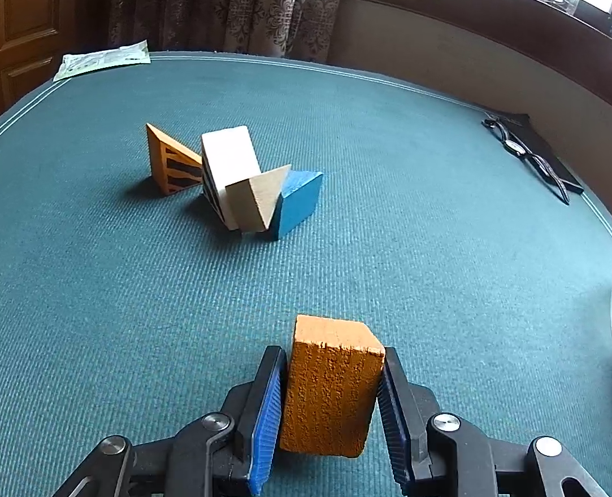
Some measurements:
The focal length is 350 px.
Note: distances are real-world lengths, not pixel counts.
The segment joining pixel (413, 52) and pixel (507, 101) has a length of 20.8 cm.
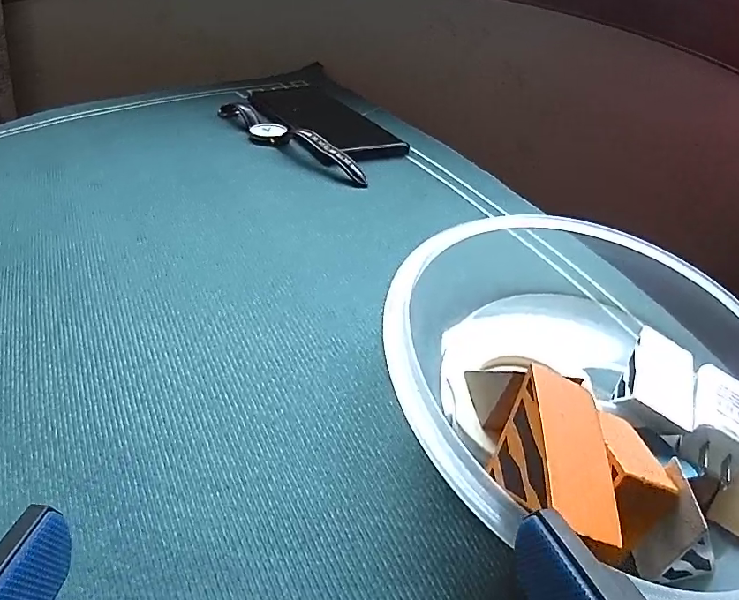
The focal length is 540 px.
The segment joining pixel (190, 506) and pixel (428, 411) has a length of 8.6 cm.
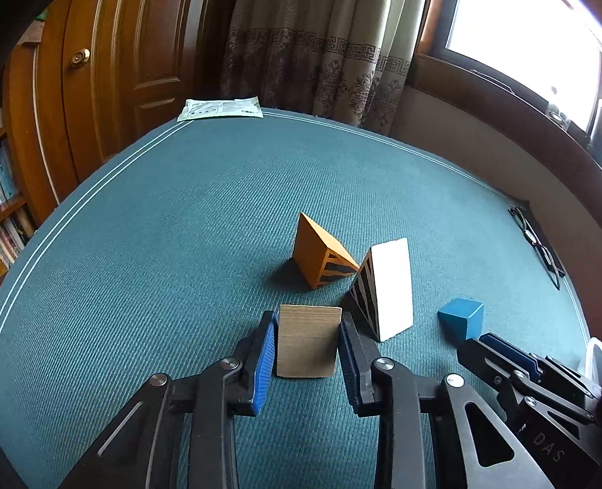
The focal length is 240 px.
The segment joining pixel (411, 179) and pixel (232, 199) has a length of 23.5 cm.
